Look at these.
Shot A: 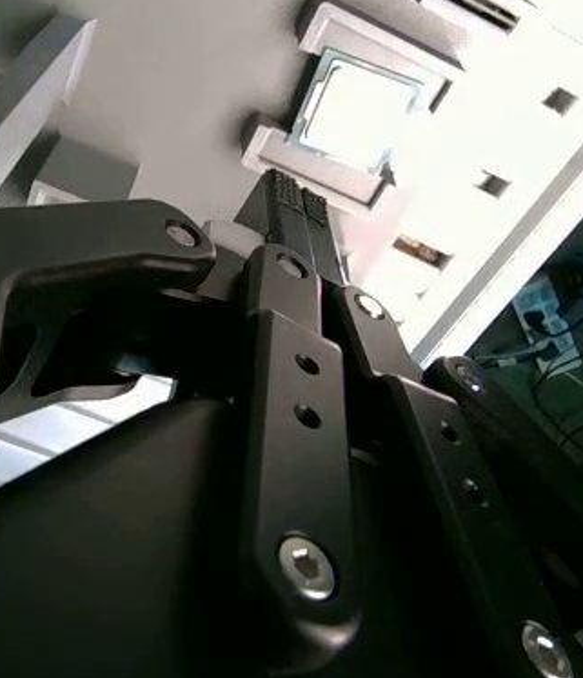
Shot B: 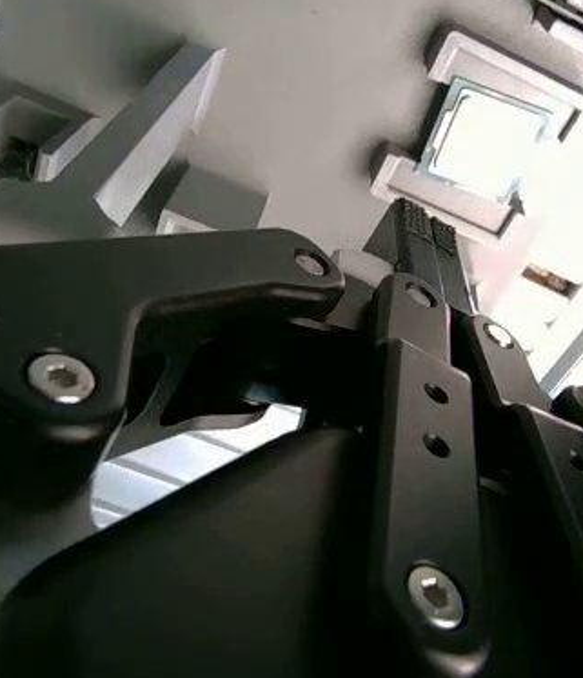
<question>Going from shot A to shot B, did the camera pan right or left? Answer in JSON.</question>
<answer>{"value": "left"}</answer>
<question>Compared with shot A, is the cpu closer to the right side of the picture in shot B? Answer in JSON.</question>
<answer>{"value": "yes"}</answer>
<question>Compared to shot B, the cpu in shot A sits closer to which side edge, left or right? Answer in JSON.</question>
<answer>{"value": "left"}</answer>
